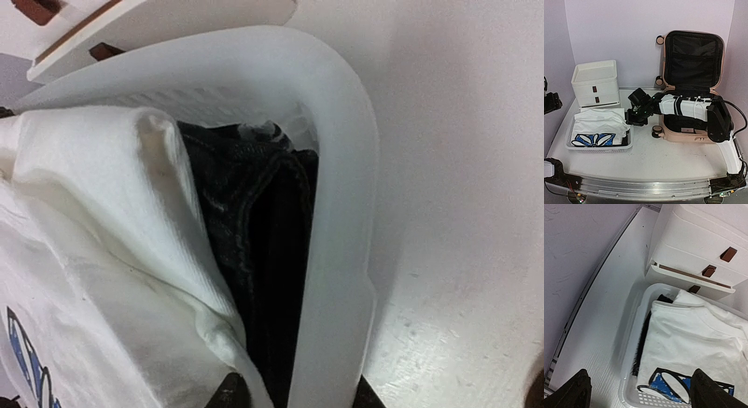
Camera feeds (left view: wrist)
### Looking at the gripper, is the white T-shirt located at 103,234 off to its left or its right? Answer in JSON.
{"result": "left"}

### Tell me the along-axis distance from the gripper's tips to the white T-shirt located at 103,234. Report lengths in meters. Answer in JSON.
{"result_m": 0.039}

